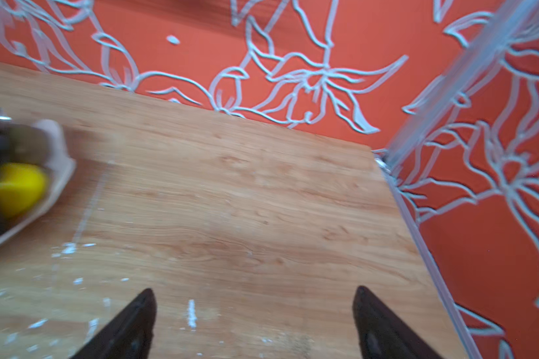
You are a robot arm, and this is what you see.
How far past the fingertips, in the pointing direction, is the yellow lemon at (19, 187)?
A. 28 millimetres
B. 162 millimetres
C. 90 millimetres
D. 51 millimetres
B. 162 millimetres

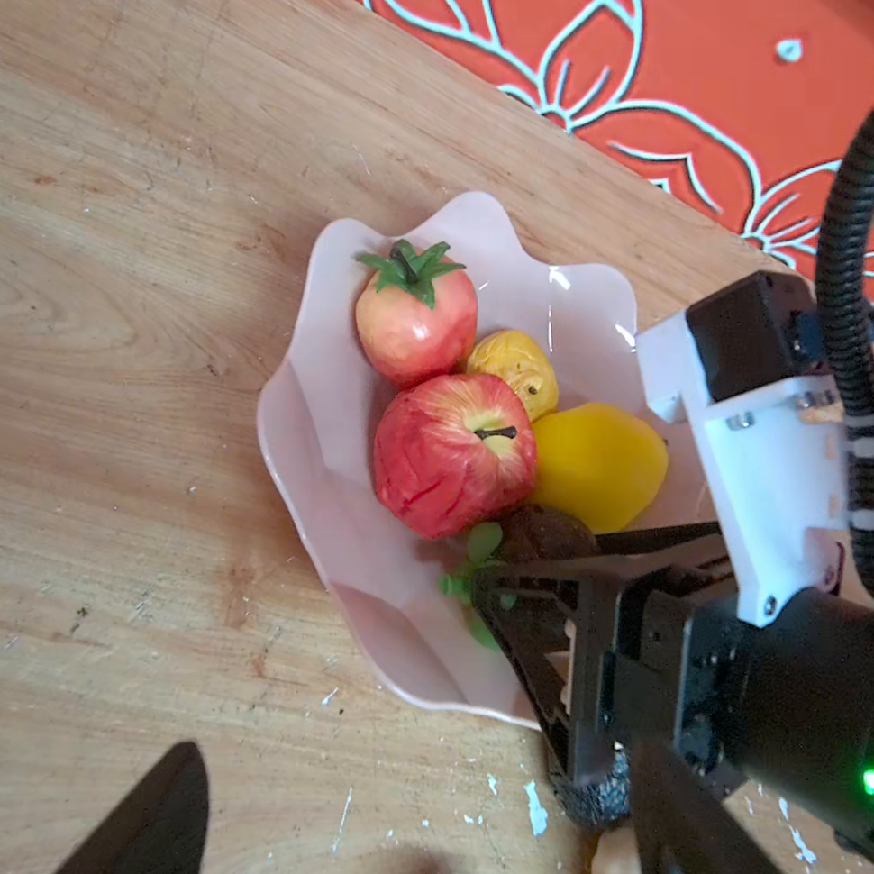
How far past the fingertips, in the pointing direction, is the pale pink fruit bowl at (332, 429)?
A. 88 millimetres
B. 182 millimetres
B. 182 millimetres

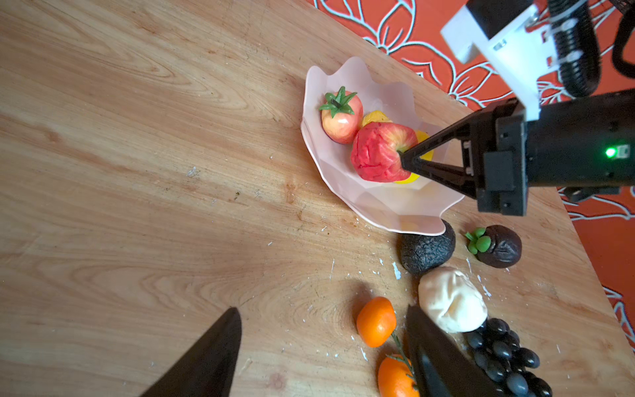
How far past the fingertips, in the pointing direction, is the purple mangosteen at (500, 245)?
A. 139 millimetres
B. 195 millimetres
B. 195 millimetres

